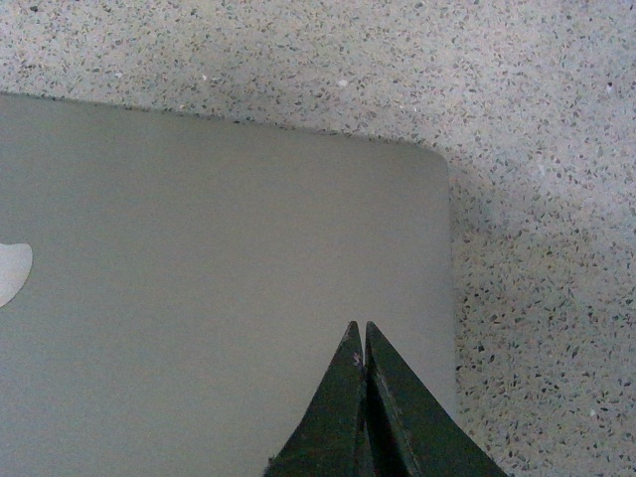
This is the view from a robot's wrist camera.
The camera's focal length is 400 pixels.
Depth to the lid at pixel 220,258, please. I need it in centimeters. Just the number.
18
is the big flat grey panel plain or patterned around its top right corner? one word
Plain
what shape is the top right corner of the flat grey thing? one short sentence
It's a rounded corner.
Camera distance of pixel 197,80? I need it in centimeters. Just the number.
21
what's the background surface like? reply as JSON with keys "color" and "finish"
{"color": "light grey", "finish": "speckled, stone-like"}
